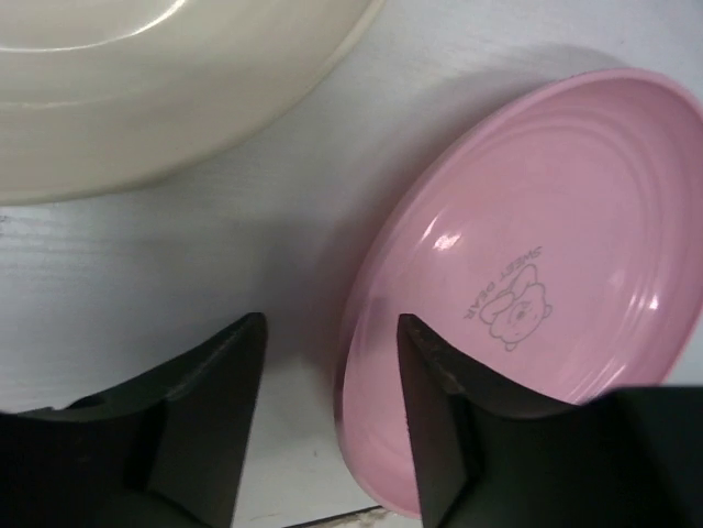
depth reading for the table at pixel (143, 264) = 123 mm
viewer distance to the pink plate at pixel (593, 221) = 192 mm
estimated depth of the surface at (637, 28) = 161 mm
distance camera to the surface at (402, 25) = 126 mm
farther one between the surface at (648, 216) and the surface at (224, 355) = the surface at (648, 216)
